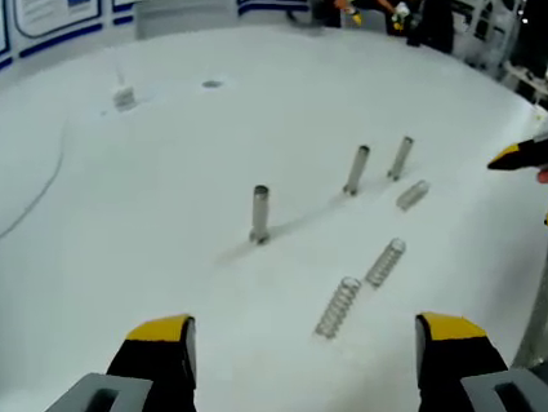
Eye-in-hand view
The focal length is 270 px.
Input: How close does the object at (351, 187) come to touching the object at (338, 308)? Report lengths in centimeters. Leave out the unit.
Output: 11
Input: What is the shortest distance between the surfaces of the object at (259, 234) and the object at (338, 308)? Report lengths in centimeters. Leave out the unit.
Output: 7
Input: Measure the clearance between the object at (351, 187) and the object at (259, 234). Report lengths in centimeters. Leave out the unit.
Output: 11
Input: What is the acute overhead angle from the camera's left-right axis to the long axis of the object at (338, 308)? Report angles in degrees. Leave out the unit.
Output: 58
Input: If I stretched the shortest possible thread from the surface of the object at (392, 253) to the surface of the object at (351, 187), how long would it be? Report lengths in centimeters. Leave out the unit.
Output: 7
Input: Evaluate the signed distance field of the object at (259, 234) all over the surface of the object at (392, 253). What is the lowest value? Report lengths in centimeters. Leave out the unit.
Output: 9
